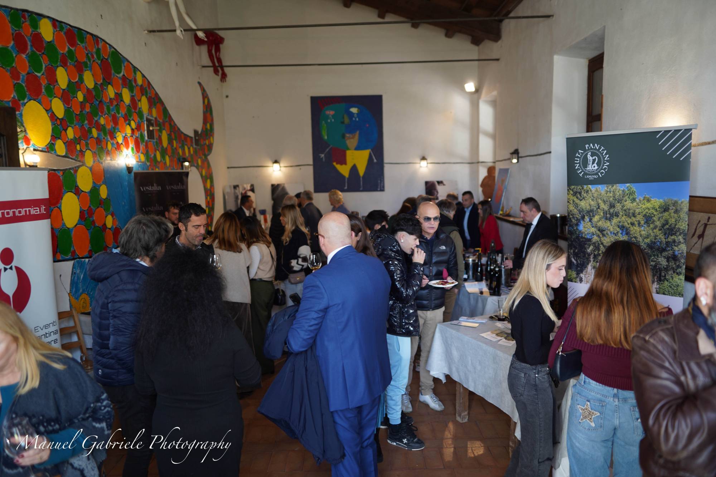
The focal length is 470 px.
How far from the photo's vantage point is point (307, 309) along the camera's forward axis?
2246 millimetres

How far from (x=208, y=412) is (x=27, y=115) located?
3.18 metres

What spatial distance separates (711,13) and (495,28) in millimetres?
6450

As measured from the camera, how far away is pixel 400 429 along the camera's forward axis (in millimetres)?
3414

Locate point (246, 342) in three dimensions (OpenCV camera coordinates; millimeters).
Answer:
(-499, 466, 2090)

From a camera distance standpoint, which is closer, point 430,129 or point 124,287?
point 124,287

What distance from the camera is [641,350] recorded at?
1.29m

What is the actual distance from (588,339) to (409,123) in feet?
31.9

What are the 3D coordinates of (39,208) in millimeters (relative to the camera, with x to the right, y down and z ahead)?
(-1852, -173, 2727)

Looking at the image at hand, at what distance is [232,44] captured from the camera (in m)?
10.7

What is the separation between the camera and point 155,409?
6.81ft

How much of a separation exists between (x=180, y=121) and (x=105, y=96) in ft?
8.91

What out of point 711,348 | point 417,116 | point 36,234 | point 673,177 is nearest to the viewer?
point 711,348

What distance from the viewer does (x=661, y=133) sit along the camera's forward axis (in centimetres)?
337

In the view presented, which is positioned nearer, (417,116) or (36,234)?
(36,234)

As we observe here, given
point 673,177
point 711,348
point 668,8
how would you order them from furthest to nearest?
point 668,8, point 673,177, point 711,348

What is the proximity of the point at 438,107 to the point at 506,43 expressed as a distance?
253cm

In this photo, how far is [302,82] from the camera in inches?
435

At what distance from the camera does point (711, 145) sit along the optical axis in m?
3.41

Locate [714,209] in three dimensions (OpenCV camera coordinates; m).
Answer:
(2.52, -0.20, 3.31)

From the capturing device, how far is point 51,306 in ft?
9.09

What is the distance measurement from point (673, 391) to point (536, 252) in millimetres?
1293
